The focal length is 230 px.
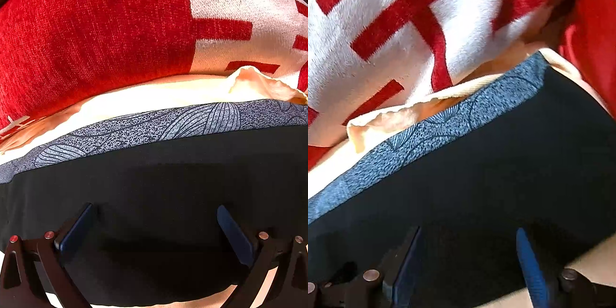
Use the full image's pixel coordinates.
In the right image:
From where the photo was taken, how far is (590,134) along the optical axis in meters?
0.127

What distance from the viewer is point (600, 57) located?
4.61 inches

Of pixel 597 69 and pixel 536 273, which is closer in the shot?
pixel 536 273

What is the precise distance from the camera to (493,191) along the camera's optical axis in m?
0.145

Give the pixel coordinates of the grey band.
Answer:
(419, 144)

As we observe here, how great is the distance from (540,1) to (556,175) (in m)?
0.125

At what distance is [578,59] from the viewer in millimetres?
155

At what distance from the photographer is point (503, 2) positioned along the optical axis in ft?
0.452

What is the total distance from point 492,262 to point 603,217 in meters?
0.073

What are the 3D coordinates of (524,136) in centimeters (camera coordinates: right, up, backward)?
(4.3, 1.2, -15.1)

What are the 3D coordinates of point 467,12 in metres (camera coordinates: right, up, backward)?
(0.003, 0.106, -0.146)

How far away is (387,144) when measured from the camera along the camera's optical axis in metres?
0.198

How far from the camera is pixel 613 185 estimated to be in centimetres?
11.0

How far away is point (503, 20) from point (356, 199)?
0.199 meters

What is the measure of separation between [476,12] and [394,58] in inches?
2.95

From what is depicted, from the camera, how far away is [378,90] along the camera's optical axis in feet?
0.640

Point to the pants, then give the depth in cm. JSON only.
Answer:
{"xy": [475, 187], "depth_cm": 15.2}

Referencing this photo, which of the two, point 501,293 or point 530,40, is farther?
point 530,40

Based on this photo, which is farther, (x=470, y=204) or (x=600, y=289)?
(x=470, y=204)
